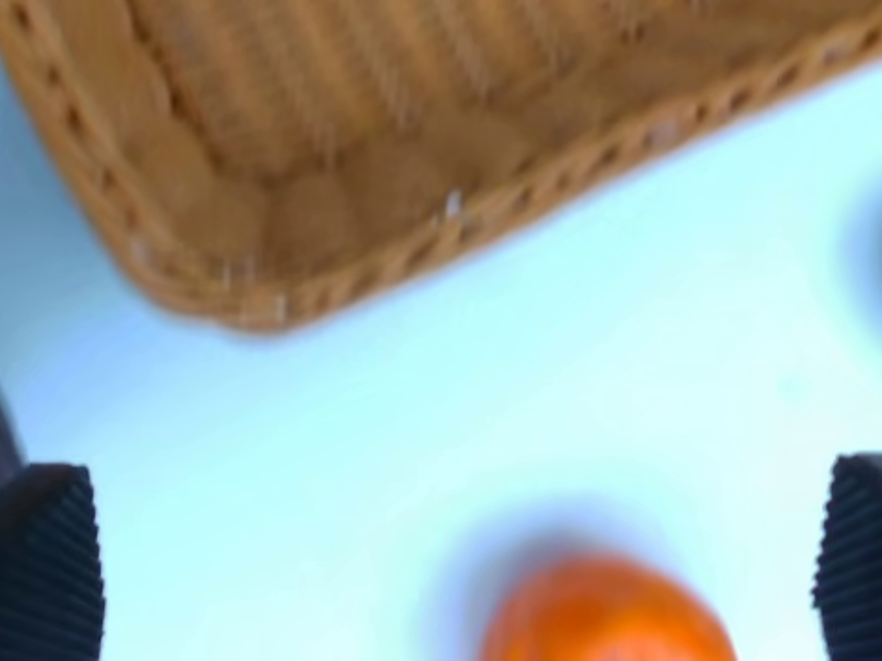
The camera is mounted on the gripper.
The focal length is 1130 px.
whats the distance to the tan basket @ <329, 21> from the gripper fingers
8 in
